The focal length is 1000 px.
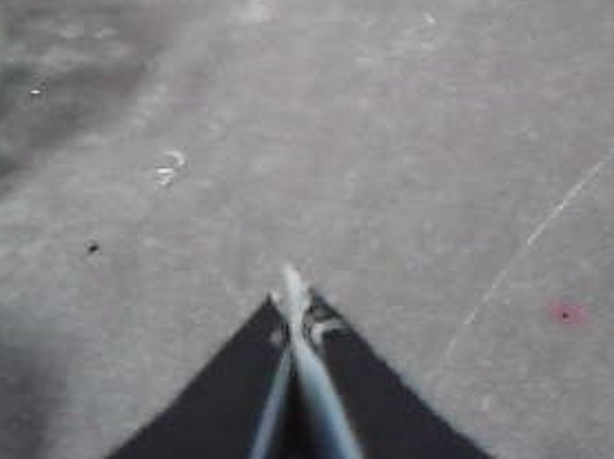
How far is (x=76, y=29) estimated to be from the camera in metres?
0.485

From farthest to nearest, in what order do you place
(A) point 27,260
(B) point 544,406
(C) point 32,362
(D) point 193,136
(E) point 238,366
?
(D) point 193,136 > (A) point 27,260 > (C) point 32,362 > (B) point 544,406 > (E) point 238,366

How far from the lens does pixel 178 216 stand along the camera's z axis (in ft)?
1.189

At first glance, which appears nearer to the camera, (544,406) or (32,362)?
(544,406)

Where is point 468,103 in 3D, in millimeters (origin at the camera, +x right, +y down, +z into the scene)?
(67, -52, 408)

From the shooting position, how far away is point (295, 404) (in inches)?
4.63

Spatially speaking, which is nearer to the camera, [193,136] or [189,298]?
[189,298]

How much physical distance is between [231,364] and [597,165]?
0.286 metres

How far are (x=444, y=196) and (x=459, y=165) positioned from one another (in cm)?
2.0

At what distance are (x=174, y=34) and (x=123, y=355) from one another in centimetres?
21.3

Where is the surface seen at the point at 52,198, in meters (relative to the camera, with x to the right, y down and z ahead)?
(-0.096, -0.012, 0.376)

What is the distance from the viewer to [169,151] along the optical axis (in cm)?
39.5

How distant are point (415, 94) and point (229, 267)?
0.128 m

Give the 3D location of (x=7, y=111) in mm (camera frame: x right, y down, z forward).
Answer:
(-129, -51, 428)

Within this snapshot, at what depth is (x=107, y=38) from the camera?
18.75 inches

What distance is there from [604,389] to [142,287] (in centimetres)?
14.7

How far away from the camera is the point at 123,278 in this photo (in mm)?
338

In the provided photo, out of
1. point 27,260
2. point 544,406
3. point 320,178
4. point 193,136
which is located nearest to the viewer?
point 544,406

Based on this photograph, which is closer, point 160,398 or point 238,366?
point 238,366

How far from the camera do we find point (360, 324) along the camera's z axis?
0.313 meters

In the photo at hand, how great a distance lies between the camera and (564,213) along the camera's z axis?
34.7 cm

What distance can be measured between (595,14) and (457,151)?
130 mm

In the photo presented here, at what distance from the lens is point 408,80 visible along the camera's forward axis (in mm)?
427
